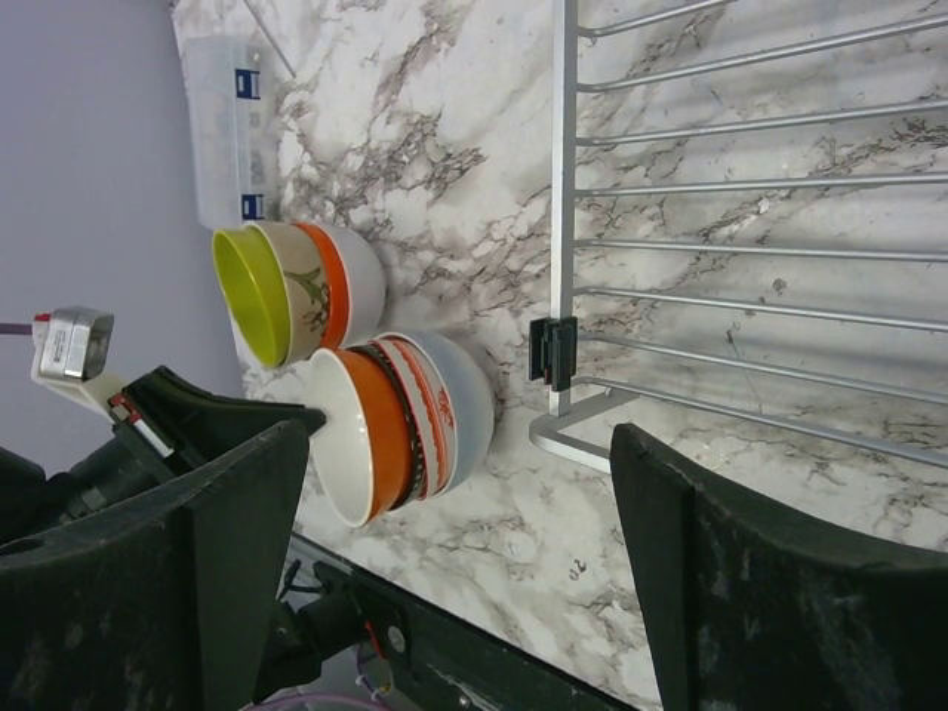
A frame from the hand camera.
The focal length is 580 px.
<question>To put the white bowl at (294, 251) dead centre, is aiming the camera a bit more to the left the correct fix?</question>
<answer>yes</answer>
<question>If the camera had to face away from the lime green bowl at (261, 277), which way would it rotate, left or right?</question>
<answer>right</answer>
